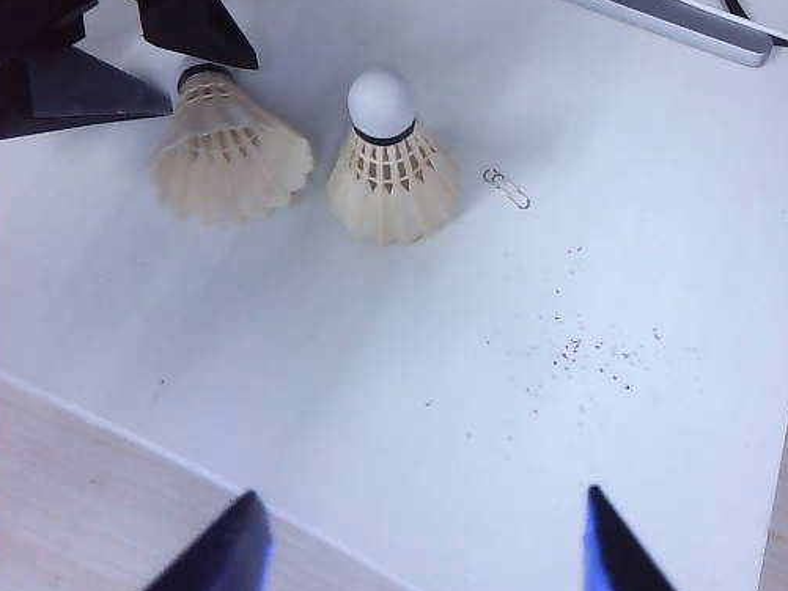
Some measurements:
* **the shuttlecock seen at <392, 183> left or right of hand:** left
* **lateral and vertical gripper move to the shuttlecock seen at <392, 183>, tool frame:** left 41 mm / down 65 mm
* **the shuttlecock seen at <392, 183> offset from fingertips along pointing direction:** 207 mm
